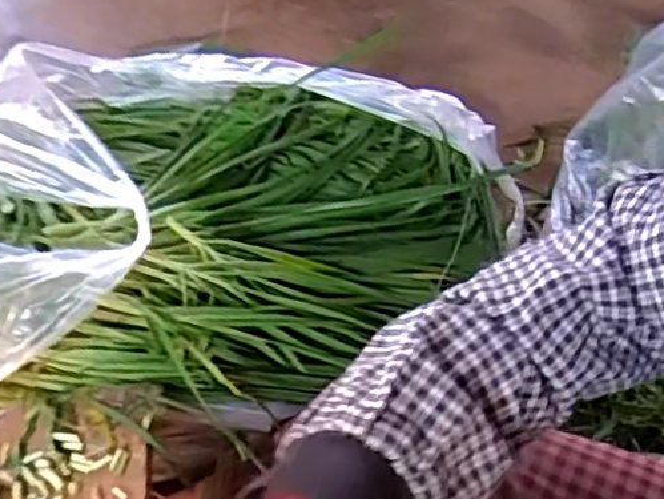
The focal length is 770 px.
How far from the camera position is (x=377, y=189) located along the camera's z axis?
784 millimetres

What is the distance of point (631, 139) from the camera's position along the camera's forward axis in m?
1.096

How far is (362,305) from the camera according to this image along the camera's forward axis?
0.692 metres

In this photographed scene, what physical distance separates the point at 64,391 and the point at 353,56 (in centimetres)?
113.8

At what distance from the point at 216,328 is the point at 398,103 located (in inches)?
12.50

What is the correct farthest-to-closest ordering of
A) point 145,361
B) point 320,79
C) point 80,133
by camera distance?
point 320,79 > point 80,133 > point 145,361

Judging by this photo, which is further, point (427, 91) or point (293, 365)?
point (427, 91)

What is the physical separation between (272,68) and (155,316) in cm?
34.6

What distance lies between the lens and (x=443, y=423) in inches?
12.44

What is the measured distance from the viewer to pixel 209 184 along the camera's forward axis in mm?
763

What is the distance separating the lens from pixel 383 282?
71.0 cm

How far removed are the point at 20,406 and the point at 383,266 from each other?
32.1 cm

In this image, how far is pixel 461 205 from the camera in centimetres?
76.3

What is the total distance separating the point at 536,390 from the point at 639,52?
0.821 meters

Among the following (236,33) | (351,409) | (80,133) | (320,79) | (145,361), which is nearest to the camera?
(351,409)

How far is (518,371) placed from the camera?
0.344 m

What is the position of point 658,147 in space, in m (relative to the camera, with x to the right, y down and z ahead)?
(0.443, -0.140, 1.004)

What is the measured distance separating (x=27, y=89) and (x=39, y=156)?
113mm

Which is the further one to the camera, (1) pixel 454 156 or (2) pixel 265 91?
(2) pixel 265 91

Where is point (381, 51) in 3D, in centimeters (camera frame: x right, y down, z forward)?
(9.9, -39.1, 152.0)

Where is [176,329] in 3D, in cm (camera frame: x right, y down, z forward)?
(-12.0, 6.2, 61.9)

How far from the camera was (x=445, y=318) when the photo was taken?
35.4 centimetres

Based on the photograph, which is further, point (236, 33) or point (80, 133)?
point (236, 33)
